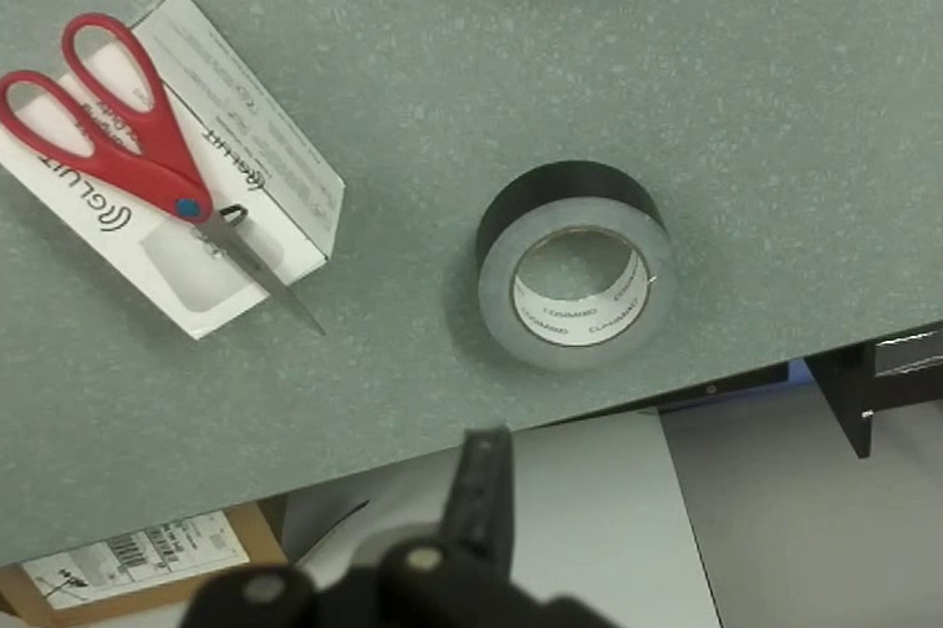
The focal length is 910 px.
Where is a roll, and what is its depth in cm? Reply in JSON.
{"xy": [571, 197], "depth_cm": 48.7}
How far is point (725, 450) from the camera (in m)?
1.098
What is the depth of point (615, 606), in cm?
89.3
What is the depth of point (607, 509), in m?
0.988
